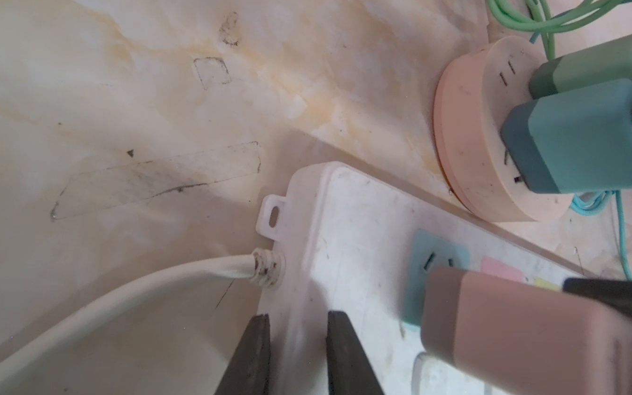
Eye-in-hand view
**Question:** Quick one: depth of the surface at (x=335, y=202)?
**Answer:** Approximately 10.8 centimetres

**Question:** How far is the surface at (x=393, y=288) from where the picture was taken?
**Answer:** Approximately 12.0 centimetres

**Question:** the camera and the surface at (x=419, y=386) more than 20 centimetres apart?
**Answer:** No

**Question:** the depth at the surface at (x=341, y=284)?
**Answer:** Approximately 10.8 centimetres

